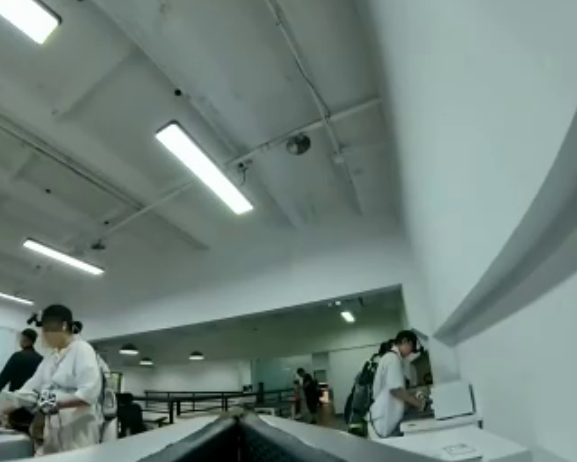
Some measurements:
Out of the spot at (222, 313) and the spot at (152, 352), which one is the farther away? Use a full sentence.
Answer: Of the spot at (222, 313) and the spot at (152, 352), the one with the larger depth is the spot at (152, 352).
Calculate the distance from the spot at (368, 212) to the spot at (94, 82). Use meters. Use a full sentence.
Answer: The actual distance between the spot at (368, 212) and the spot at (94, 82) is close to 3.13 metres.
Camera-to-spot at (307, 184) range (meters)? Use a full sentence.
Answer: The spot at (307, 184) lies at roughly 3.03 metres from the camera.
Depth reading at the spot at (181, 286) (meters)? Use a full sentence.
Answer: The distance from the camera to the spot at (181, 286) is 4.06 metres.
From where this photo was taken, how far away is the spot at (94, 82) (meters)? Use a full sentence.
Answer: In camera coordinates, the spot at (94, 82) has a depth of 1.82 metres.
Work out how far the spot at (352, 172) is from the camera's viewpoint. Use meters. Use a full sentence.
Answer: The camera sees the spot at (352, 172) at a depth of 2.78 metres.
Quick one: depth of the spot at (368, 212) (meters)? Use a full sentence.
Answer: From where the picture was taken, the spot at (368, 212) is about 3.38 metres away.
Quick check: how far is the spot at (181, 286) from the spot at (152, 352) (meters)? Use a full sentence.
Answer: The spot at (181, 286) and the spot at (152, 352) are 2.08 metres apart.
